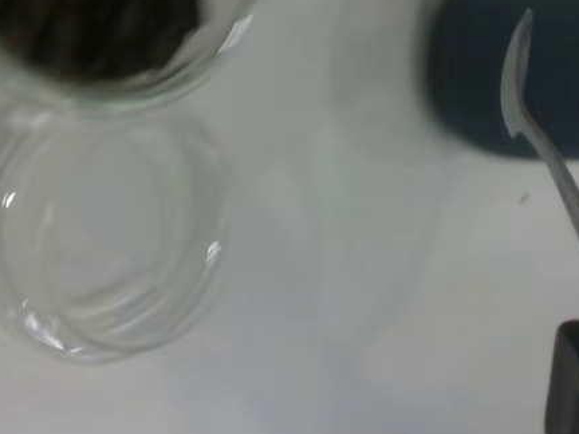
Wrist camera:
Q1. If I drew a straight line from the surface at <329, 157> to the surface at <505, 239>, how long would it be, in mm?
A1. 153 mm

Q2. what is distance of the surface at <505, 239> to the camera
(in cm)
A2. 45 cm

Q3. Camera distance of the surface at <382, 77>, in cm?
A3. 36 cm

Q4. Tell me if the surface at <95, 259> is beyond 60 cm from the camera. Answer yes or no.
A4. no

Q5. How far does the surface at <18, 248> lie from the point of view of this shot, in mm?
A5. 261 mm

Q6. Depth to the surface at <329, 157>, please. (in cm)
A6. 35 cm

